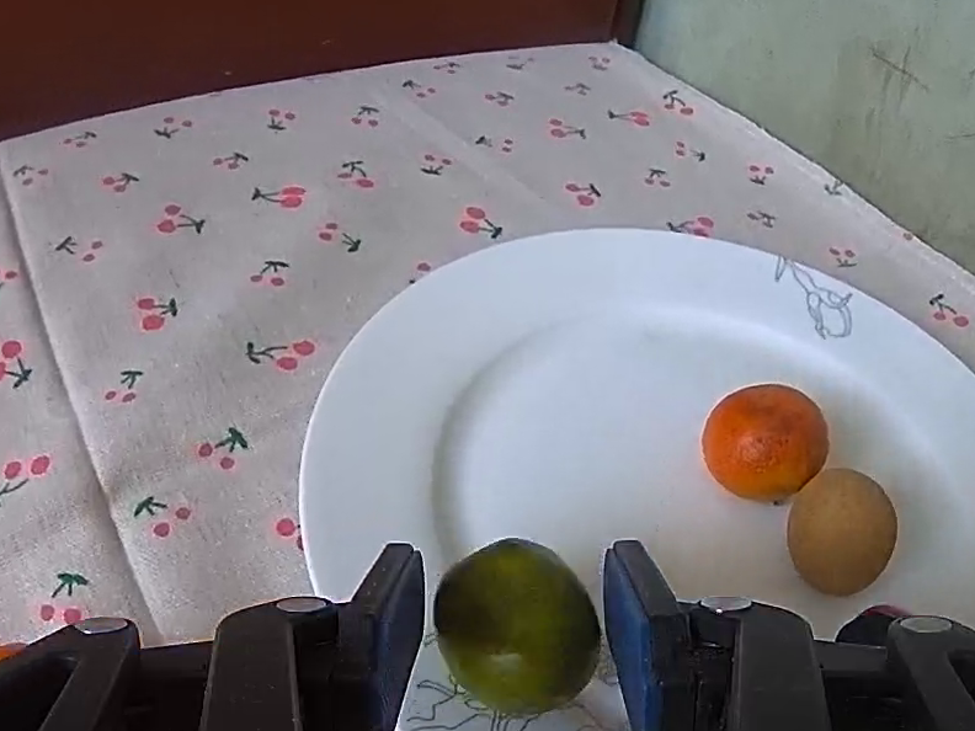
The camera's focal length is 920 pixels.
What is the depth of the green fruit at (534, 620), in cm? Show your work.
Real size ≈ 2.5 cm
Opposite edges: (447, 664), (588, 593)
Size in pixels = sqrt((588 - 447)^2 + (664 - 593)^2) = 158 px
Distance = focal length * real size / size in pixels = 920 * 2.5 / 158 = 14.6 cm
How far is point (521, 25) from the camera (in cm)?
40.5
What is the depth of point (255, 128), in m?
0.317
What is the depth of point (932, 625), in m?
0.096
